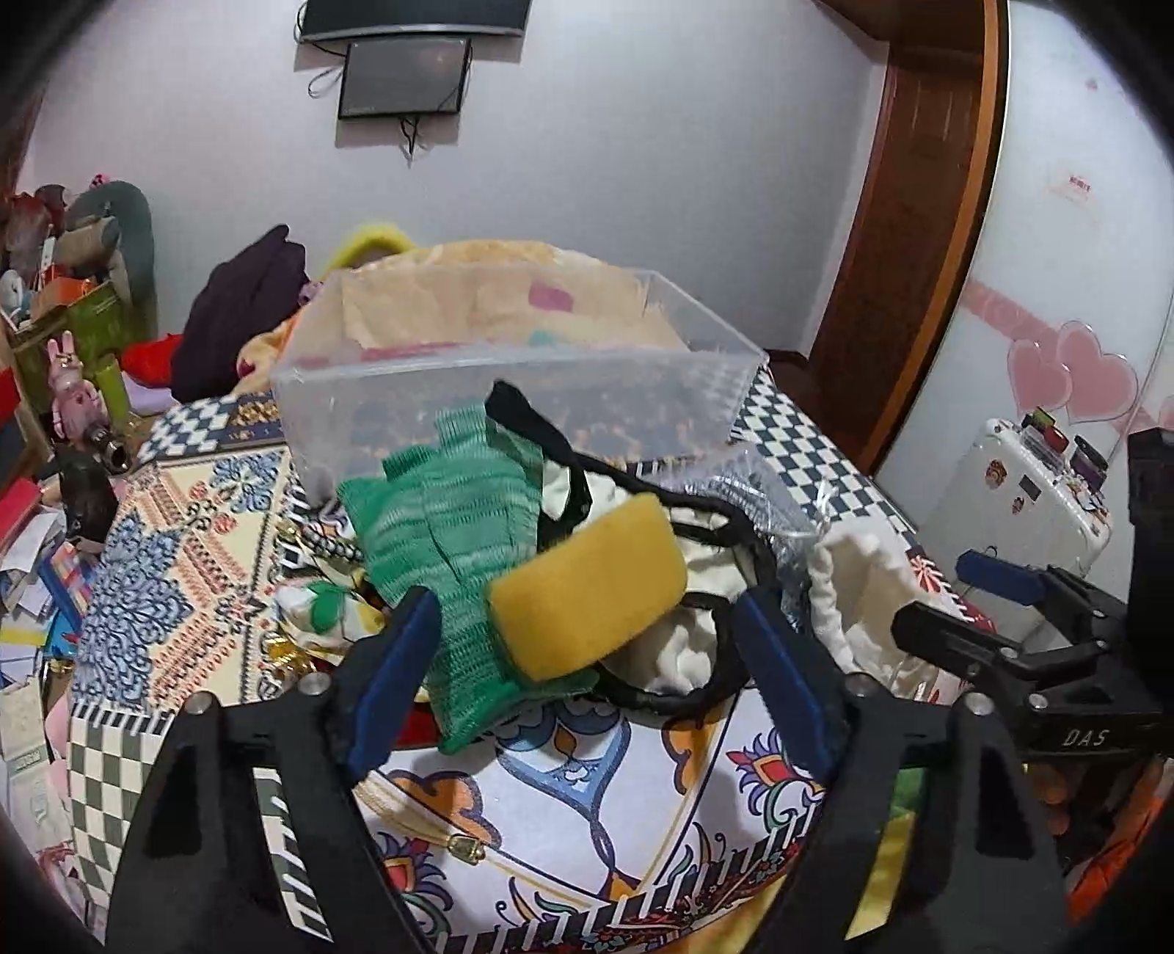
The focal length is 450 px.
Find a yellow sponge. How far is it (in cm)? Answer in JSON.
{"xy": [569, 607], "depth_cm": 11.3}
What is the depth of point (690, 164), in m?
1.449
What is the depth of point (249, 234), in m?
1.049
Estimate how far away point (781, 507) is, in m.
0.210
